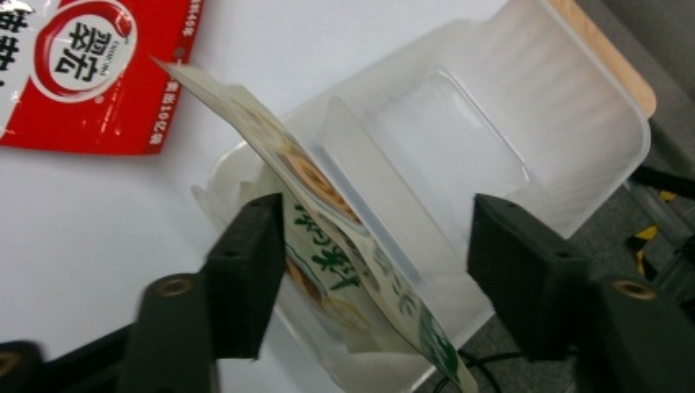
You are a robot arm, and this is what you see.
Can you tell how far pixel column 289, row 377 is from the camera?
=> 217 mm
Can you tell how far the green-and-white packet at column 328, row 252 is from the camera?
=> 166 mm
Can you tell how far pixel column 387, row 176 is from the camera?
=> 218 mm
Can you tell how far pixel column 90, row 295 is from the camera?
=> 208 mm
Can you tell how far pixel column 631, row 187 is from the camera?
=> 1100 mm
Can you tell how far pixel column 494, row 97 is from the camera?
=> 285 mm
